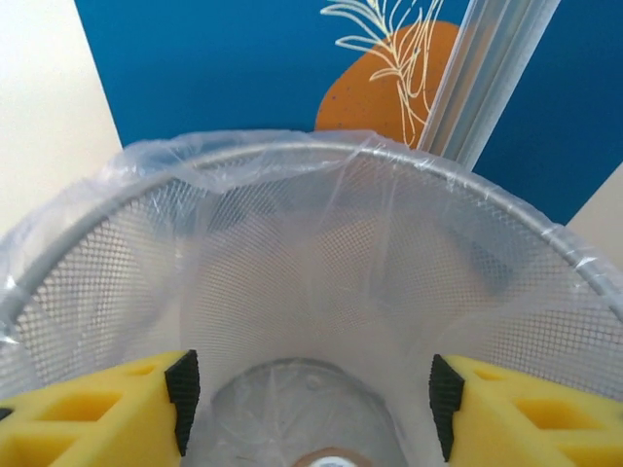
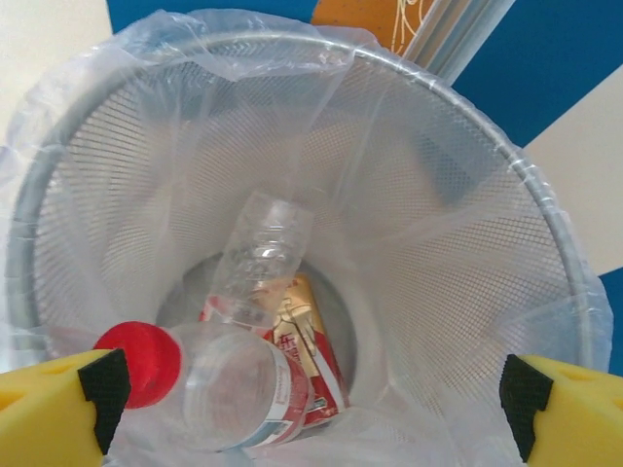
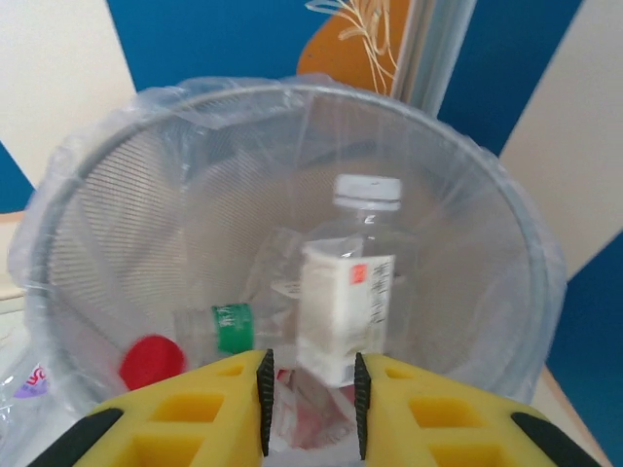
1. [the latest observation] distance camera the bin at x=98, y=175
about 22.7 centimetres
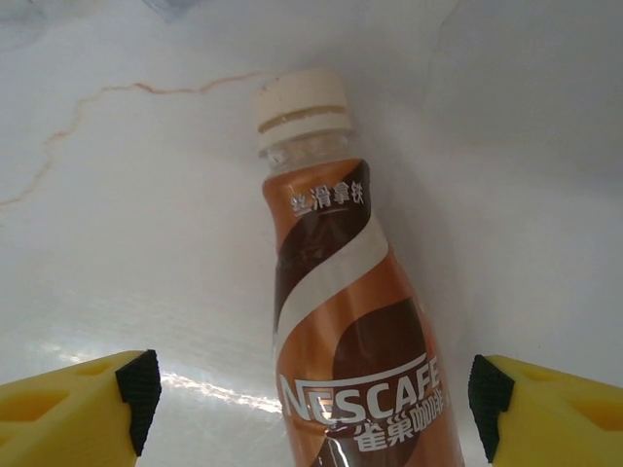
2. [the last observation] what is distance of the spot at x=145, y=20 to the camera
about 14.0 centimetres
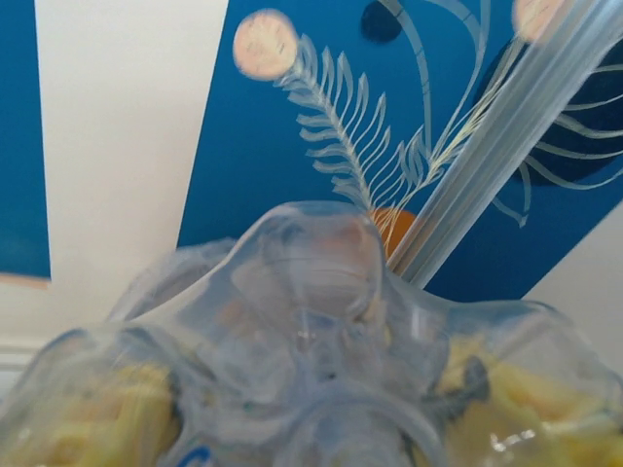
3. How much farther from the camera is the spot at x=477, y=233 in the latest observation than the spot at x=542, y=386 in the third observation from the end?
7.8 centimetres
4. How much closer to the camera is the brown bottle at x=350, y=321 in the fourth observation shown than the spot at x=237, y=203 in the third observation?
23.5 centimetres
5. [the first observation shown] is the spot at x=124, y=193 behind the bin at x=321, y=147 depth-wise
nope
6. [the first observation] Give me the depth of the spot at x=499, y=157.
about 31.5 centimetres
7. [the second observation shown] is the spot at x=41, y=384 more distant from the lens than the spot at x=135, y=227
nope
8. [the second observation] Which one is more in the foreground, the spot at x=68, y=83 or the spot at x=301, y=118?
the spot at x=68, y=83
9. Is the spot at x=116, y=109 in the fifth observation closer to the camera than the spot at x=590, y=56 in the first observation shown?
nope
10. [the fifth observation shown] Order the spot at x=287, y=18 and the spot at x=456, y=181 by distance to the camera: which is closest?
the spot at x=287, y=18
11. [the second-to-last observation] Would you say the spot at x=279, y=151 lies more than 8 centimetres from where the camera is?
yep
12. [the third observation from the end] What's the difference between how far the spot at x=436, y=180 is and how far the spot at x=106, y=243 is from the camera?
about 4.3 centimetres
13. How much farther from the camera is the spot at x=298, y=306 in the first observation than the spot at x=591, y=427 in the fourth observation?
26.0 centimetres
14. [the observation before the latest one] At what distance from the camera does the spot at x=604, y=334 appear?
about 15.7 centimetres
